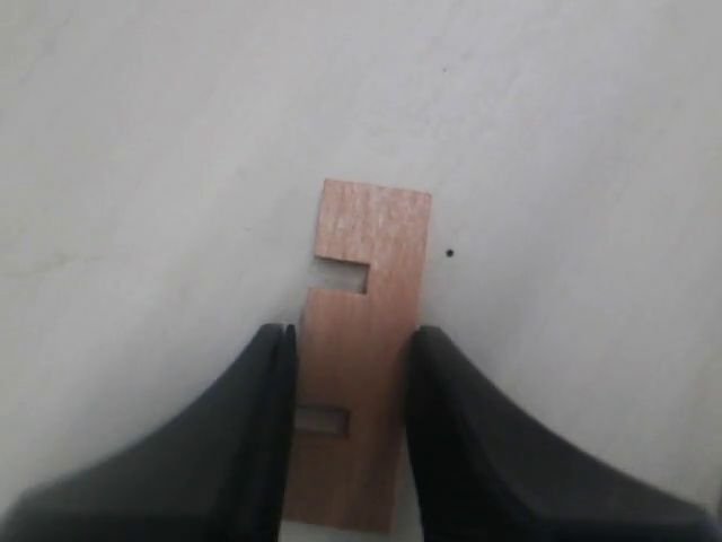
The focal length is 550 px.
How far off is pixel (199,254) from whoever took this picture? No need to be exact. 14 centimeters.
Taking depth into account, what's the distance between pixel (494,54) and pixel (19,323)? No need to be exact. 13 centimeters.
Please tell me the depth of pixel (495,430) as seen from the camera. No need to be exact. 8 centimeters.
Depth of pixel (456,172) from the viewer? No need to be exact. 13 centimeters.
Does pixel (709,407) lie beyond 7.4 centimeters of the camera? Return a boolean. True
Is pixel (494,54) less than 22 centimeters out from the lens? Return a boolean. True
